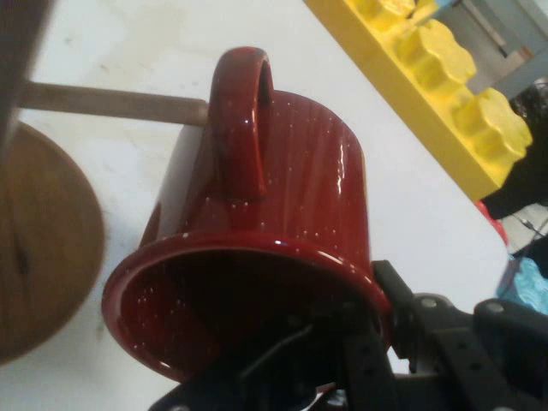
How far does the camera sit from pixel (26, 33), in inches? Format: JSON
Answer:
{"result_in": 5.6}
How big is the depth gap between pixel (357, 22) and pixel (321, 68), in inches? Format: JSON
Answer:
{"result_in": 11.8}
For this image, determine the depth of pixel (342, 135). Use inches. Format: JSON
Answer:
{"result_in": 7.3}
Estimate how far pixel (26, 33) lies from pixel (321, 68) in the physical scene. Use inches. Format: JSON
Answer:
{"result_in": 16.5}
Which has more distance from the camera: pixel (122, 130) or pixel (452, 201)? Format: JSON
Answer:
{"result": "pixel (452, 201)"}
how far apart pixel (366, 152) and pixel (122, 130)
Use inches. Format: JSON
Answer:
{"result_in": 9.6}
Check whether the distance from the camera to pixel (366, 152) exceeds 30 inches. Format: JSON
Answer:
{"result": false}
